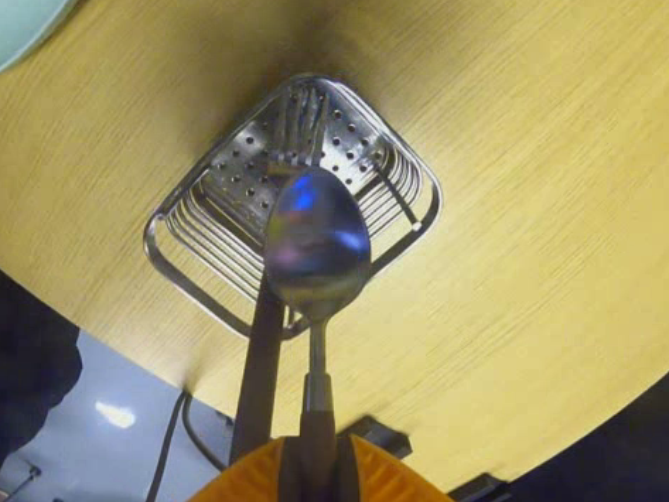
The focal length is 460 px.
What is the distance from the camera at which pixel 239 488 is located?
0.337 feet

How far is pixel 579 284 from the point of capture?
0.29 meters

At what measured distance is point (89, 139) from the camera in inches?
9.05

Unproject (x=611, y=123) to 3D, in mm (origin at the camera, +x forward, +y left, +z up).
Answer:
(246, -175, 93)

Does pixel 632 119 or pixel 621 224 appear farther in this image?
pixel 621 224

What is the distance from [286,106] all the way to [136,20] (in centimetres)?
10.6

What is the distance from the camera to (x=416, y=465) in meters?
0.37

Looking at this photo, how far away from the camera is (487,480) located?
0.38 metres

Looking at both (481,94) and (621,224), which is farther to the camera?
(621,224)

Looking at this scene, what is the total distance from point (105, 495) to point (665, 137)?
1.55m

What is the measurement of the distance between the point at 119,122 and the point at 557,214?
10.58 inches

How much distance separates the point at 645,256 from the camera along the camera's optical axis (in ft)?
0.94

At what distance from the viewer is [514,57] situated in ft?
0.75

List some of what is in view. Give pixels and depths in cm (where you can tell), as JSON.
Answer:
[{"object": "fork", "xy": [260, 359]}, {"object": "wooden table", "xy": [509, 160], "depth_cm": 25.4}, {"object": "metal spoon", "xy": [316, 245]}, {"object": "wire cutlery holder", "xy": [200, 222]}]

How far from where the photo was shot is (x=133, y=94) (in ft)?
0.73

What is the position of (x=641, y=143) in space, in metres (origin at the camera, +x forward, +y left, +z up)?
(0.251, -0.203, 0.083)

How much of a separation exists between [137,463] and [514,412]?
3.635ft

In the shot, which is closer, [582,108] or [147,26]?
[147,26]
